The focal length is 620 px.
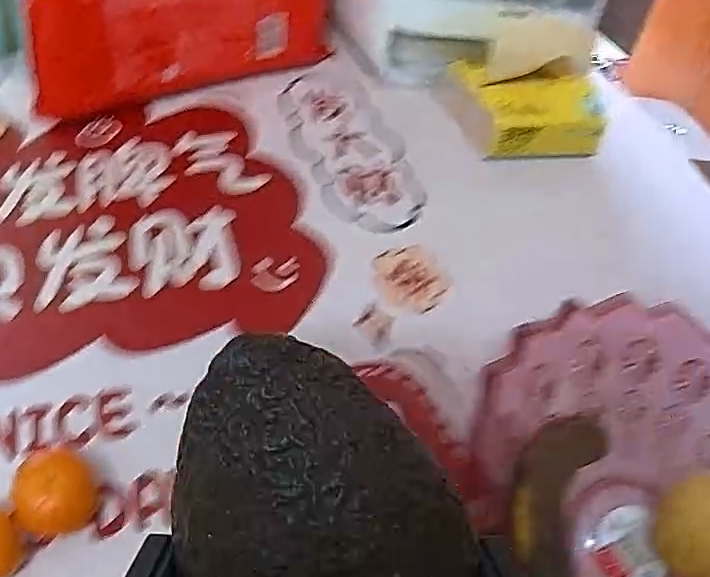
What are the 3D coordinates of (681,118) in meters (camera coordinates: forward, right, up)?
(1.440, 0.865, 0.484)

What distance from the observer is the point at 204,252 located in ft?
1.37

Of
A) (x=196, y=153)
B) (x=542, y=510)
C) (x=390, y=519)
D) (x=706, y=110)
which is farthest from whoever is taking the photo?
(x=706, y=110)

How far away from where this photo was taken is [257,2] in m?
0.51

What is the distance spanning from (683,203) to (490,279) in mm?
289

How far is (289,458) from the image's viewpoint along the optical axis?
3.78 inches

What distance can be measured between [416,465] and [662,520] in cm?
27.5

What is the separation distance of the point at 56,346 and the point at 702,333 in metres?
0.41

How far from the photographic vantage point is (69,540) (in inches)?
10.80

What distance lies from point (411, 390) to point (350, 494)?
11.10 inches

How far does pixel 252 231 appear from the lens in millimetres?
437

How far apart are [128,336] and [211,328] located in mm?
53

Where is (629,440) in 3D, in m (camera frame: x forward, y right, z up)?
(0.357, 0.177, -0.091)

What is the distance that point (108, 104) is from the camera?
1.645ft

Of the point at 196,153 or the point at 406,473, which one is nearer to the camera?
the point at 406,473

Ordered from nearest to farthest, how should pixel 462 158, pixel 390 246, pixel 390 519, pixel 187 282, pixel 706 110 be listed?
pixel 390 519 → pixel 187 282 → pixel 390 246 → pixel 462 158 → pixel 706 110

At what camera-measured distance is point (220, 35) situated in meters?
0.52

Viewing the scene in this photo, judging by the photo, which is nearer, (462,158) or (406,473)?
(406,473)

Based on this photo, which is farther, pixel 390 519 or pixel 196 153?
pixel 196 153

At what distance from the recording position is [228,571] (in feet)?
0.29

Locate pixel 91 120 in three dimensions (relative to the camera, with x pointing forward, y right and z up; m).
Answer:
(0.502, -0.230, 0.158)

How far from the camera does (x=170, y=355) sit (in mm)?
359

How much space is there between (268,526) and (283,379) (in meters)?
0.03
